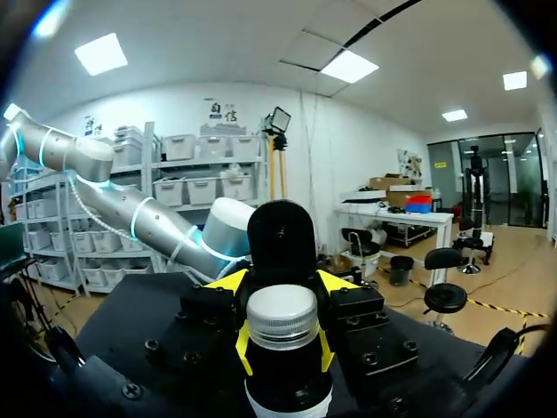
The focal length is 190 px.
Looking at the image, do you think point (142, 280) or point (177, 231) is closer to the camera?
point (177, 231)

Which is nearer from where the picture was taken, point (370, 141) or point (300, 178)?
point (300, 178)

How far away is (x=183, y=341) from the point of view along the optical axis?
0.171ft

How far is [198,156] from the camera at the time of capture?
1.66 metres

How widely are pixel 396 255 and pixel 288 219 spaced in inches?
76.47

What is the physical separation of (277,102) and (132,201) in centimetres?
247.4

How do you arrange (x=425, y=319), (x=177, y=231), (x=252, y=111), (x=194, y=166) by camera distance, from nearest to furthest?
(x=177, y=231)
(x=425, y=319)
(x=194, y=166)
(x=252, y=111)

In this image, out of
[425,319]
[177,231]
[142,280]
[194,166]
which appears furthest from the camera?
[194,166]

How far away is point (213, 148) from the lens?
1.67 m

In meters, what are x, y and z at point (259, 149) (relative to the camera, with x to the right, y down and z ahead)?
(-0.188, -0.587, 1.795)

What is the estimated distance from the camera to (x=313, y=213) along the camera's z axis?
2473 millimetres

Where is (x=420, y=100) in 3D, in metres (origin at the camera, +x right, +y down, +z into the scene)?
(2.441, -1.885, 2.127)

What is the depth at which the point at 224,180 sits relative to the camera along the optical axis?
63.50 inches

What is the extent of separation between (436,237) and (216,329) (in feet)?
12.22

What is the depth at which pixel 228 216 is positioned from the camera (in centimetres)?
31.0

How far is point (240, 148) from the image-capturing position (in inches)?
68.34

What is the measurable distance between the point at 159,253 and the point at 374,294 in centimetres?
37.2

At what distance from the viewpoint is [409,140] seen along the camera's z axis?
10.782ft

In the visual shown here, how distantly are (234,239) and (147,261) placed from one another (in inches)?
67.04

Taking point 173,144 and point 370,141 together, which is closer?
point 173,144

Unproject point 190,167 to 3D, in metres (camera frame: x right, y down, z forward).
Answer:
(-0.931, -0.435, 1.793)

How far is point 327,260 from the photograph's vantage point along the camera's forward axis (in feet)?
7.96

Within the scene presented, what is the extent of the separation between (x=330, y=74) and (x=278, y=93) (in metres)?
0.79
